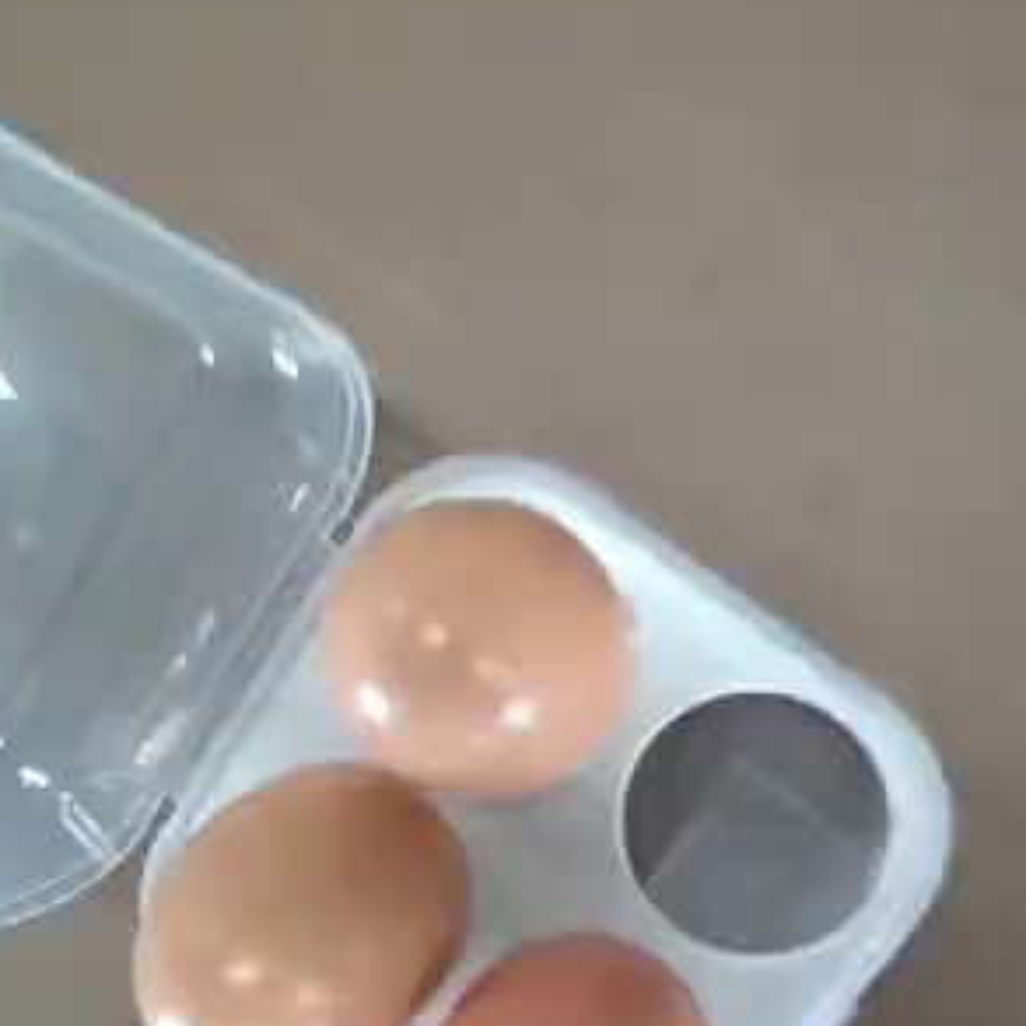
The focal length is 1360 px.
What's the minimum gripper opening that fits around the brown-orange egg at pixel 474,642? Reply in plain English.
Answer: The width across the brown-orange egg at pixel 474,642 works out to 41mm.
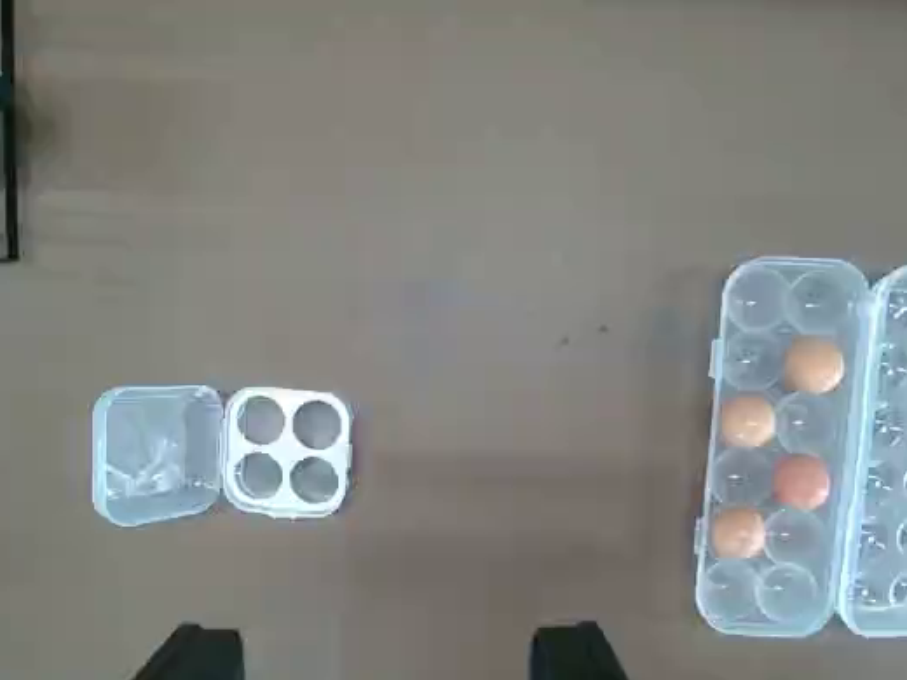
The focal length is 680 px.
What's the minimum gripper opening that fits around the brown egg at pixel 736,527? Reply in plain English.
Answer: The width across the brown egg at pixel 736,527 works out to 39mm.
